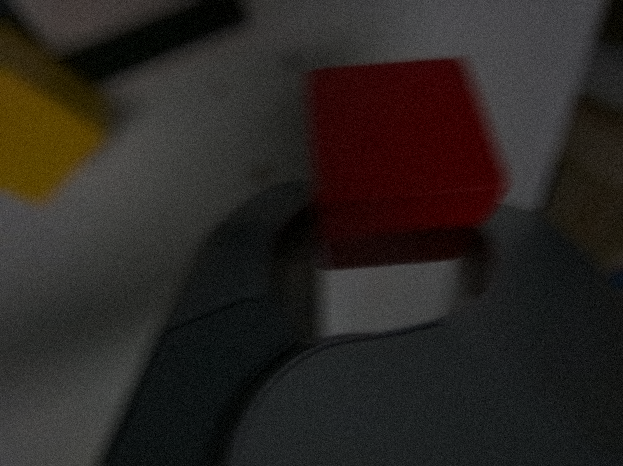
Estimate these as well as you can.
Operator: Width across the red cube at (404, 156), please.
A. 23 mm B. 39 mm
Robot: B
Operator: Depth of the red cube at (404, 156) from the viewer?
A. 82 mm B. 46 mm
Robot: A
